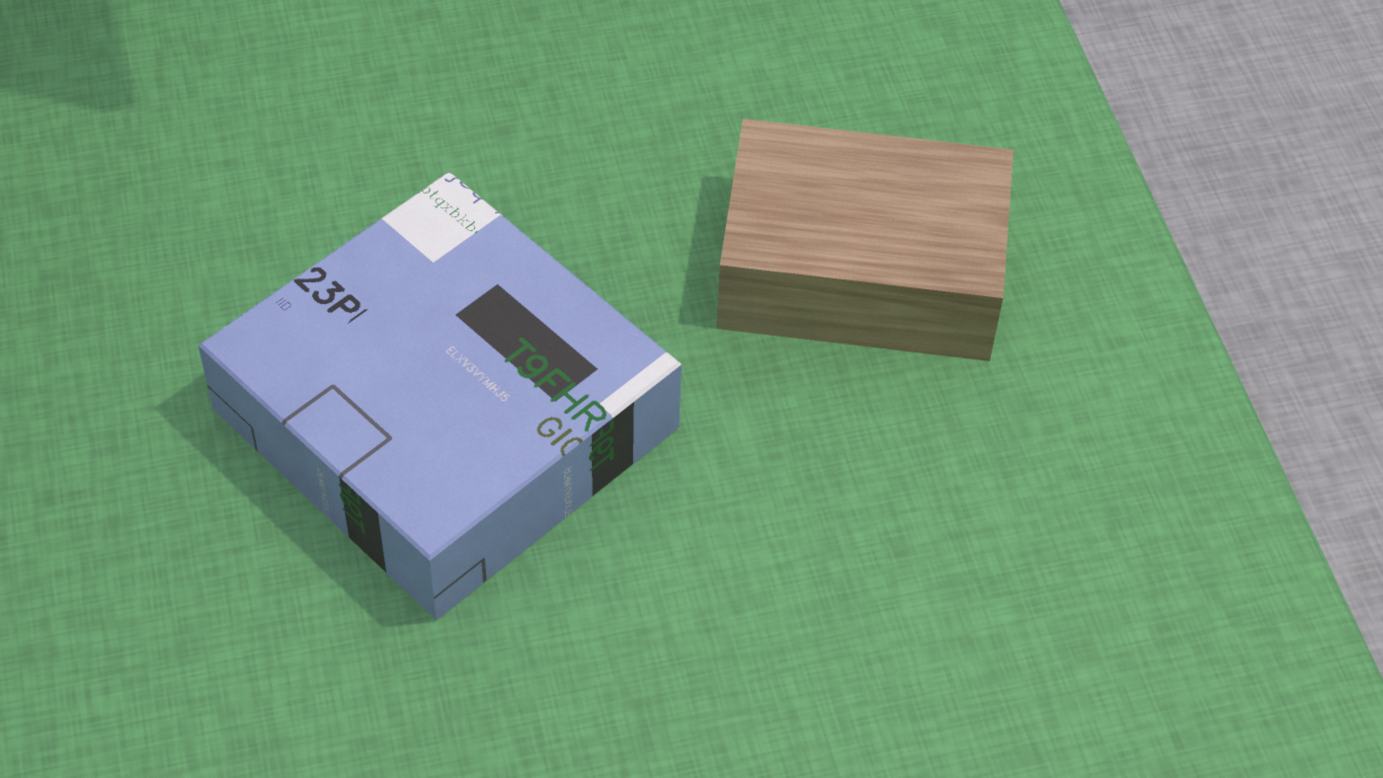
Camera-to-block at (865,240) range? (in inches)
24.5
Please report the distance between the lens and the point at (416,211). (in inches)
24.4
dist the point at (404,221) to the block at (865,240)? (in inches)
4.7
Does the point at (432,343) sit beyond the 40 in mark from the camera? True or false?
False
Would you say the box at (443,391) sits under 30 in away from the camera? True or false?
True
